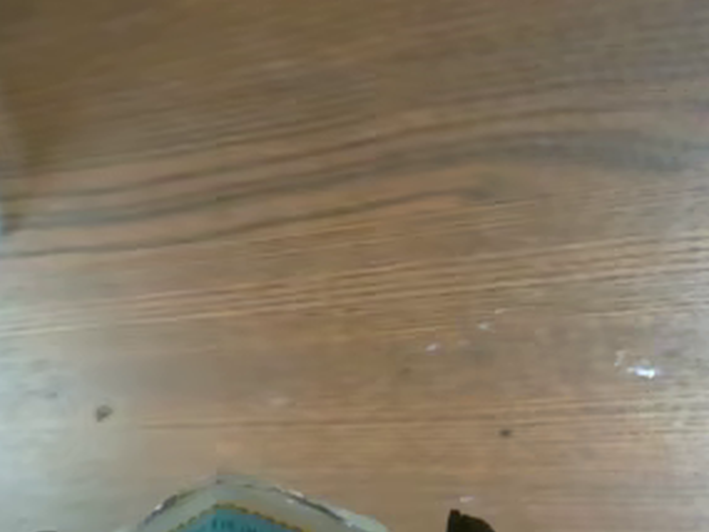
closest between the point at (337, 336) and the point at (38, 490) - The point at (337, 336)
camera-to-point at (376, 239) distance - 0.23 m
the point at (690, 85) depth from viewpoint - 0.20 m
the point at (523, 438) camera depth - 0.26 m
distance the point at (150, 68) to the point at (690, 85) - 0.13 m
est. distance the point at (38, 490) to the point at (523, 438) - 0.19 m
lens-to-point at (588, 31) distance - 0.20 m
